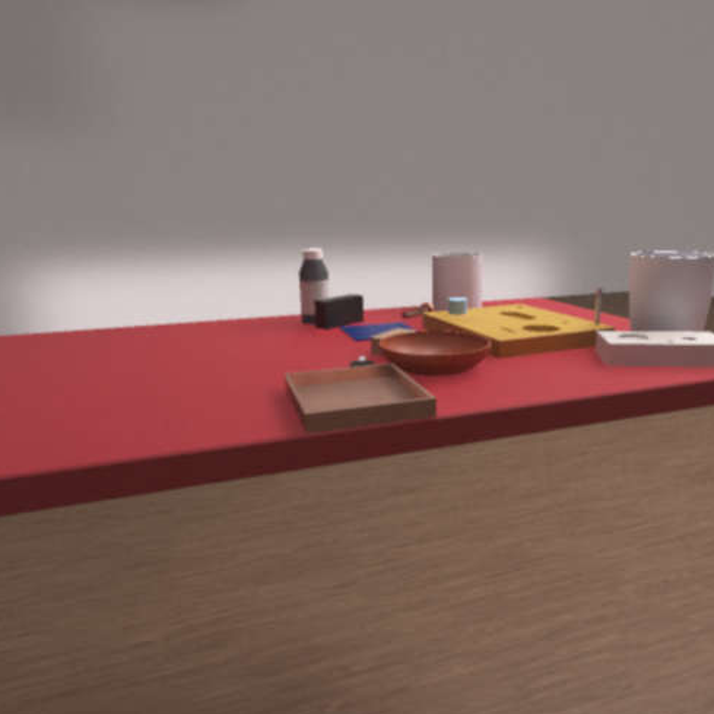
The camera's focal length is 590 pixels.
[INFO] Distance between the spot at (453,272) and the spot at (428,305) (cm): 8.0
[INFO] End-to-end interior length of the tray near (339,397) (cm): 11.7
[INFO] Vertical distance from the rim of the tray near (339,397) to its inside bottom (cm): 1.3
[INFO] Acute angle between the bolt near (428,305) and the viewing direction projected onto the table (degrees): 39
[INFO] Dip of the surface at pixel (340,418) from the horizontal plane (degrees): 89
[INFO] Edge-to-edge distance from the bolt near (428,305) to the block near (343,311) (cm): 6.0
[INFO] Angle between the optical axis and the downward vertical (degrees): 76
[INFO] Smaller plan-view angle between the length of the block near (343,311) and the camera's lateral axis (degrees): 47
